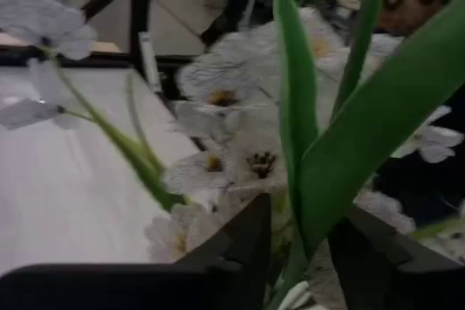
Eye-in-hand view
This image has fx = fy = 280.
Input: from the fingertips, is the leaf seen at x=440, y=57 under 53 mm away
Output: No.
